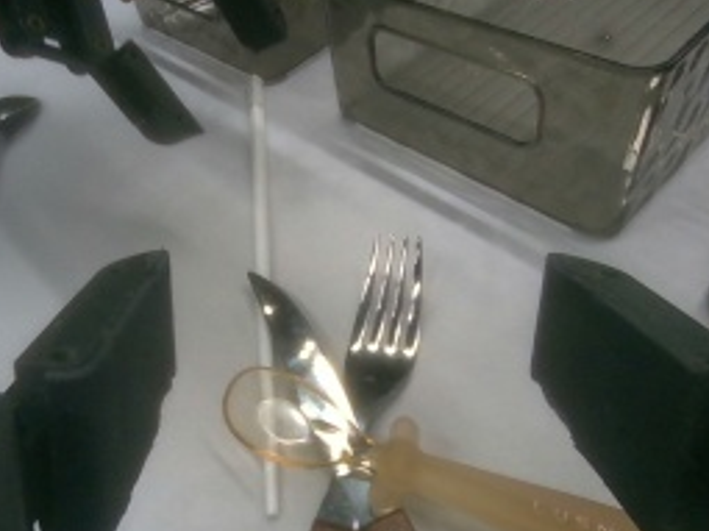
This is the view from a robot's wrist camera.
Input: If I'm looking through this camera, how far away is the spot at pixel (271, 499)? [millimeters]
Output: 188 mm
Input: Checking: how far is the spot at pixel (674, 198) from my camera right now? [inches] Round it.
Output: 10 in
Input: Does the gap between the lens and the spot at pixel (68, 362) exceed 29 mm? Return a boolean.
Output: true
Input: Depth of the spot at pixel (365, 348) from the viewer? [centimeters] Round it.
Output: 22 cm
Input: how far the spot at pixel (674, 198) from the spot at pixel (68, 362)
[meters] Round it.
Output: 0.25 m
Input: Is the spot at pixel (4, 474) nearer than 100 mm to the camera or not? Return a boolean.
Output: true
